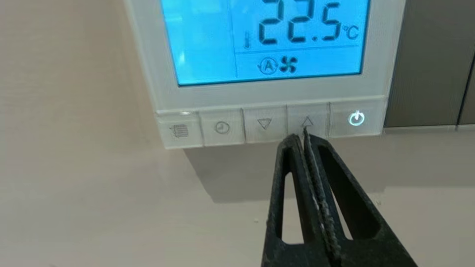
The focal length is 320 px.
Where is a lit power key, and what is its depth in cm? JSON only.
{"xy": [357, 118], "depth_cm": 11.8}
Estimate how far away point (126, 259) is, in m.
0.182
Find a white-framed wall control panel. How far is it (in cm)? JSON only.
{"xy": [266, 94], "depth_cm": 11.3}
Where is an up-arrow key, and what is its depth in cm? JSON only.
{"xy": [308, 121], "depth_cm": 11.8}
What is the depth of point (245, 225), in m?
0.169
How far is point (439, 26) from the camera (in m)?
0.105
